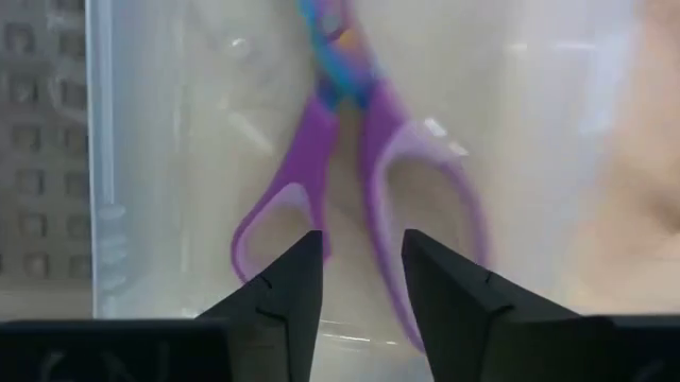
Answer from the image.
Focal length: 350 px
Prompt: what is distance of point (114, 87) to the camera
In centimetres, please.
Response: about 12.6 centimetres

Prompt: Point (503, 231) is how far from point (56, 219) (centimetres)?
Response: about 17.6 centimetres

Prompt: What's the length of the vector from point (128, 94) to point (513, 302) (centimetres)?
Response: about 14.0 centimetres

